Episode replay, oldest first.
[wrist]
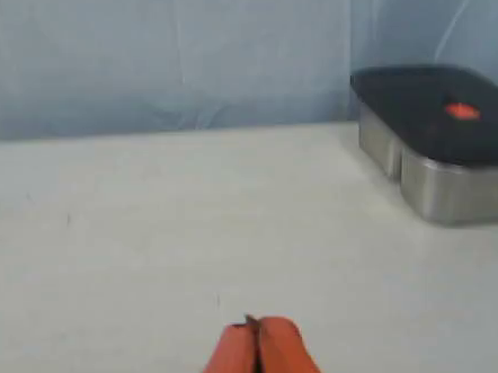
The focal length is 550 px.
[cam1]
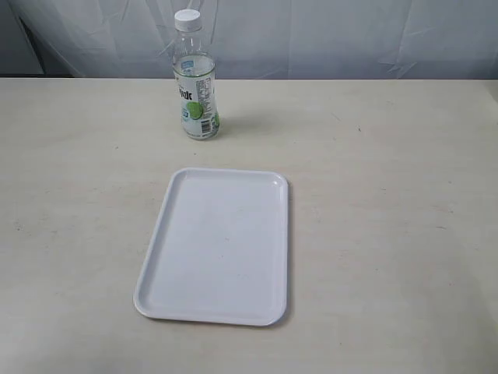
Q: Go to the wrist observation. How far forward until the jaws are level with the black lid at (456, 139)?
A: 38.8 centimetres
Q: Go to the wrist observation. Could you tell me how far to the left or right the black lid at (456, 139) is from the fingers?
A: 18.3 centimetres right
